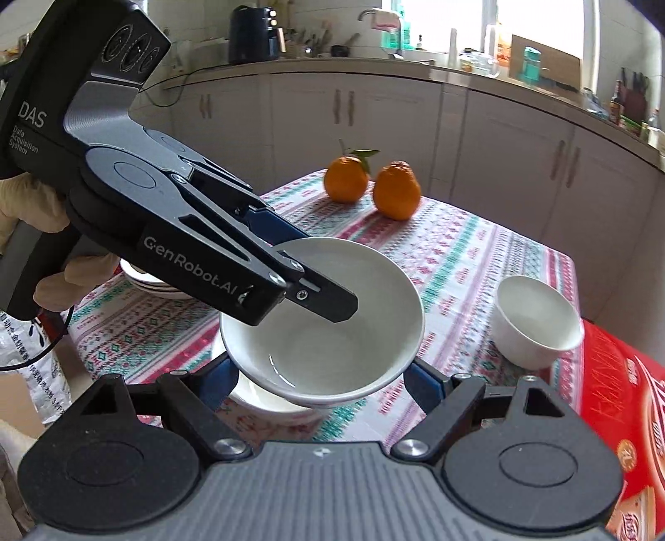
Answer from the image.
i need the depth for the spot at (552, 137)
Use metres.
0.699 metres
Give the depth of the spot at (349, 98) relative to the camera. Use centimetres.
102.2 centimetres
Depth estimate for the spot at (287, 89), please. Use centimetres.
112.4 centimetres
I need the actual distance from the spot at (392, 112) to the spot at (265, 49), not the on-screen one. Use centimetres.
71.7 centimetres
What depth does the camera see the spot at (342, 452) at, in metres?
0.056 metres
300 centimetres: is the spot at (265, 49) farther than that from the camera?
no
